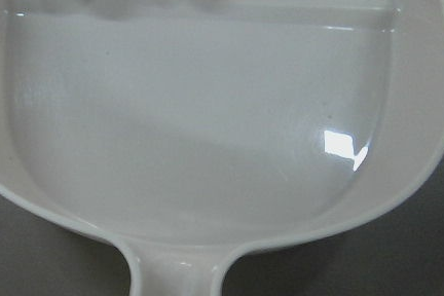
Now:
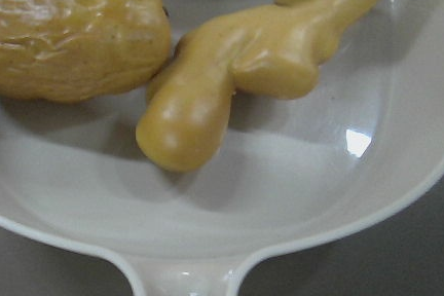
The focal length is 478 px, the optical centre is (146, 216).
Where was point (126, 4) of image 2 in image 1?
moved
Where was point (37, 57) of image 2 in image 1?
moved
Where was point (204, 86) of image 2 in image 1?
moved
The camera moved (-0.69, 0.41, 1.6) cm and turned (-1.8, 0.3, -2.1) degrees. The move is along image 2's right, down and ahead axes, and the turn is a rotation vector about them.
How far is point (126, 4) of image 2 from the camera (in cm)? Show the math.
Match in image 1: it moved, so can't triangulate
Depth ≈ 18.8 cm
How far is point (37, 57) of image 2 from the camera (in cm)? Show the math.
Match in image 1: it moved, so can't triangulate
Depth ≈ 19.0 cm
